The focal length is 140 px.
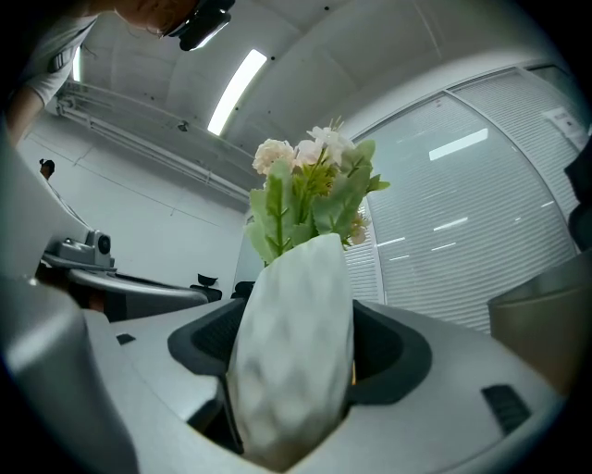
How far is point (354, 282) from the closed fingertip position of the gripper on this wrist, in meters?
0.78

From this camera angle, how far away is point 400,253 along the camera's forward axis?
0.63 m

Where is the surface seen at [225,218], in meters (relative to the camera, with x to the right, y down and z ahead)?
(-1.436, -0.293, 2.555)

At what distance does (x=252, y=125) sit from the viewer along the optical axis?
6.624ft

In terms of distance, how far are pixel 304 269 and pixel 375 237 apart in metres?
0.82

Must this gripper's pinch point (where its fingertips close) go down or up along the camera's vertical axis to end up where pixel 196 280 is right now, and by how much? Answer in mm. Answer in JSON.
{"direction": "down", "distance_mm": 693}

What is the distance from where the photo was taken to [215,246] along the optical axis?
227.2 cm

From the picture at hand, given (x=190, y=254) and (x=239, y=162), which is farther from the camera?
(x=239, y=162)

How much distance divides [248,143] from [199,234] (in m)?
1.99

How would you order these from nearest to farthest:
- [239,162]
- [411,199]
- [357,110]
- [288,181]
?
[288,181] < [411,199] < [357,110] < [239,162]

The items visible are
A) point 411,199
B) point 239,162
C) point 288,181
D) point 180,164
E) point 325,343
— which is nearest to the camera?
point 325,343

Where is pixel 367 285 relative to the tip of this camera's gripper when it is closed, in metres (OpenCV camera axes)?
(0.392, 0.234, 0.596)

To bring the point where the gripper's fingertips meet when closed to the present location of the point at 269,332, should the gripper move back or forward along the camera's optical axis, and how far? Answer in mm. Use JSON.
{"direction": "back", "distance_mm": 51}

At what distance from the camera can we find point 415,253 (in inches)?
22.50

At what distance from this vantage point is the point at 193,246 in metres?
2.03

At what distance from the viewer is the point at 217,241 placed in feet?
7.66

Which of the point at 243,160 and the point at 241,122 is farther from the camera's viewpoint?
the point at 243,160

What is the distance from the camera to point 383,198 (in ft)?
2.62

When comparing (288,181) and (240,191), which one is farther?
(240,191)

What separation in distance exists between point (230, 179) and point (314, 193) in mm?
3195

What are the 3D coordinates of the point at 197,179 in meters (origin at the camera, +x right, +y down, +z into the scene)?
(-1.787, -0.971, 2.070)

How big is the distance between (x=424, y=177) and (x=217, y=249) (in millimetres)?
2811

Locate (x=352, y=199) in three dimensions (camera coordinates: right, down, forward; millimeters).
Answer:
(40, -25, 97)

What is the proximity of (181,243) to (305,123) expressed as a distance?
2949 mm

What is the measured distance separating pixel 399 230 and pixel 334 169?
77.7 cm

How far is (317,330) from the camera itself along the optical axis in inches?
2.13

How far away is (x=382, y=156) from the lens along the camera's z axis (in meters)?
0.88
